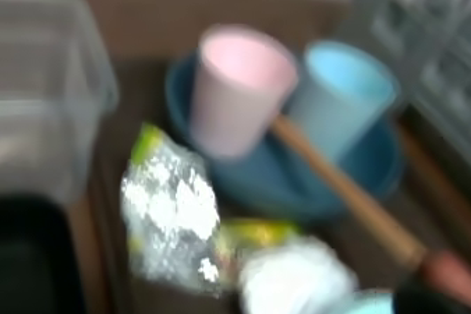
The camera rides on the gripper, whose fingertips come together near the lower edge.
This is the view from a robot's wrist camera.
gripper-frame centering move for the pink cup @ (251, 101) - 5.2 cm right, then 4.3 cm down
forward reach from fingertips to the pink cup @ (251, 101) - 23.3 cm
